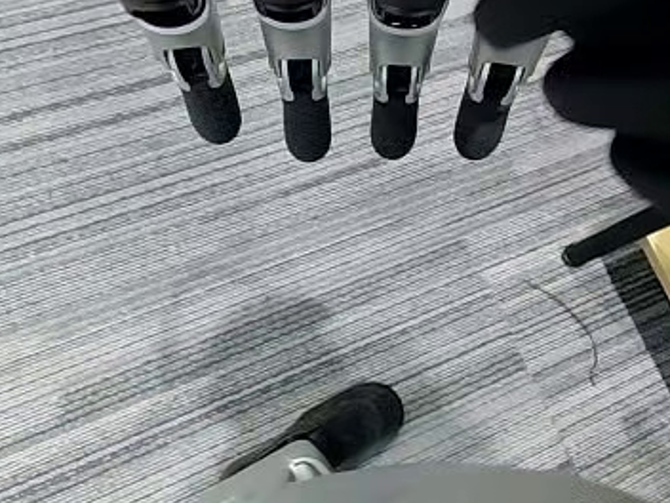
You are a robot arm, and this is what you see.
- What distance is the spot at (509, 347) from the camera at? A rough figure will do. Write numbers in words.
- Sixty-one centimetres
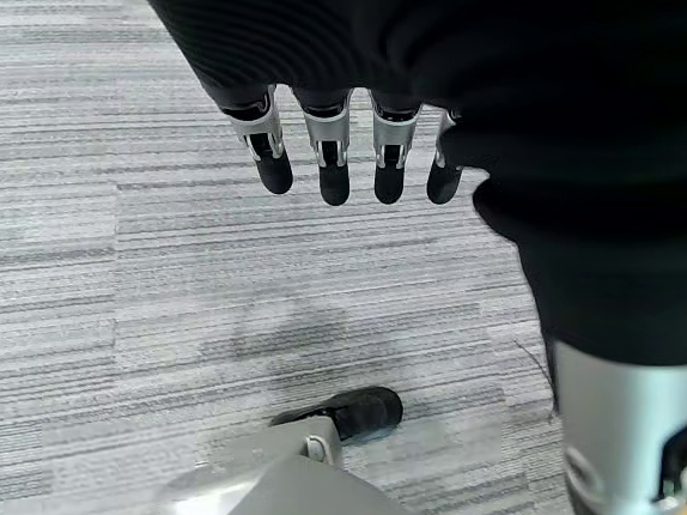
- What distance is the spot at (323, 476) from the camera at? A rough figure will do. Write numbers in words.
- Twenty centimetres
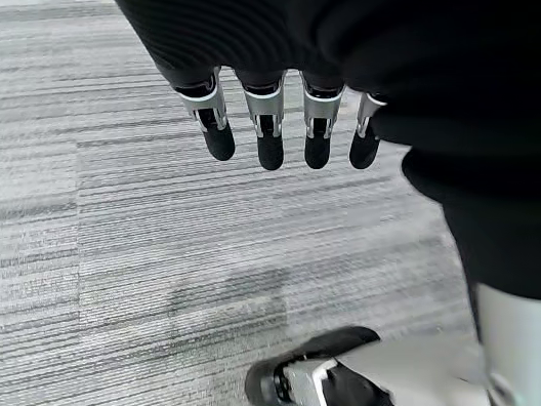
- What distance is the spot at (242, 79) from the camera at? A rough figure will do. Write numbers in words.
- Thirteen centimetres
